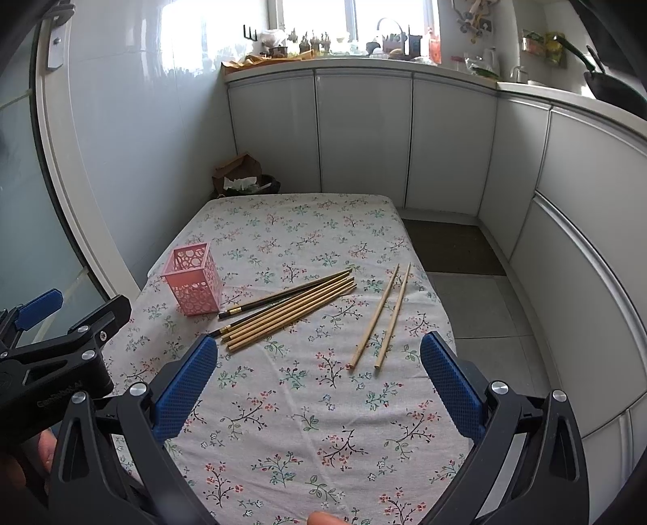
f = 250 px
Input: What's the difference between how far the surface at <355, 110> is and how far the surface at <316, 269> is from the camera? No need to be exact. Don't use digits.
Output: thirty-nine centimetres
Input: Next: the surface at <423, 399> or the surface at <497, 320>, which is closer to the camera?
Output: the surface at <423, 399>
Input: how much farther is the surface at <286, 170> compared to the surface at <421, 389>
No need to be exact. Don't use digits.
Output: eighty-one centimetres
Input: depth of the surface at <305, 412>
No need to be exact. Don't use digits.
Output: twenty-seven centimetres
